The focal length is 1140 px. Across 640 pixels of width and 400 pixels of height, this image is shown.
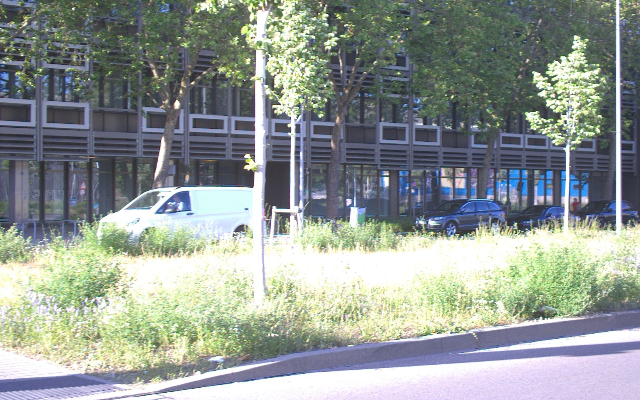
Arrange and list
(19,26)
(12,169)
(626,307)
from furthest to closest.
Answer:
(12,169)
(19,26)
(626,307)

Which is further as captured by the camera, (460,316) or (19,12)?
(19,12)

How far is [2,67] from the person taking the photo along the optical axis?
47.9m

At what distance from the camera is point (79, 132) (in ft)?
160

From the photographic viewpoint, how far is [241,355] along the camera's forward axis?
29.7ft

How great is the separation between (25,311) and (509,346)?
14.7 ft

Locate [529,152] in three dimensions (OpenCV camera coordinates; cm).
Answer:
(1281, -262, 6904)

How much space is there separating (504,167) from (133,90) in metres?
26.2

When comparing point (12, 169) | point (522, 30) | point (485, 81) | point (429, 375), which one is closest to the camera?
point (429, 375)

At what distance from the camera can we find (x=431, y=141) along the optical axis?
63.4 metres

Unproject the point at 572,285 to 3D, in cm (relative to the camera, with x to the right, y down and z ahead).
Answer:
(265, 93, 1190)

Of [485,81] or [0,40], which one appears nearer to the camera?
[0,40]

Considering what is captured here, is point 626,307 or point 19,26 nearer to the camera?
point 626,307

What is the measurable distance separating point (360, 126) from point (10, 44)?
24351mm

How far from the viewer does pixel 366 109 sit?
64.1 metres

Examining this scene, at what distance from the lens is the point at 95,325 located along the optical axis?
9393 millimetres

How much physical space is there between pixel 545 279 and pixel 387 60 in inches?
1575

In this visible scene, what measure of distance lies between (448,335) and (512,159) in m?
58.9

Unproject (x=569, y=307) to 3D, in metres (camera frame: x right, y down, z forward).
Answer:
(2.62, 1.16, 11.89)

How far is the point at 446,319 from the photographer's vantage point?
36.4 feet

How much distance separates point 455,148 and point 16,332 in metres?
55.9

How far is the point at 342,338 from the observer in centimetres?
987

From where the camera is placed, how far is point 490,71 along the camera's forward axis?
53.7 m
